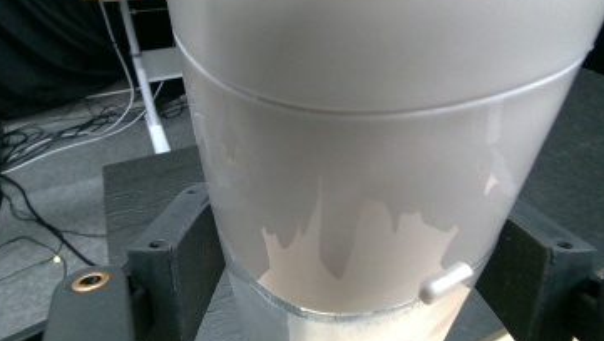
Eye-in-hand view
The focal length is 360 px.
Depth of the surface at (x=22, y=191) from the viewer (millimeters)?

about 1464 millimeters

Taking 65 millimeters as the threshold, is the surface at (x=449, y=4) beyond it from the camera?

no

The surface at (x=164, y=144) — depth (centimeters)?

about 169.2 centimeters

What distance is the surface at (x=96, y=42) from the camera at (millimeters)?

about 1757 millimeters

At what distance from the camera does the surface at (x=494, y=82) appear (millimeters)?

about 45 millimeters

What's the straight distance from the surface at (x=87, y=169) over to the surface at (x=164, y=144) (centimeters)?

about 33.2 centimeters

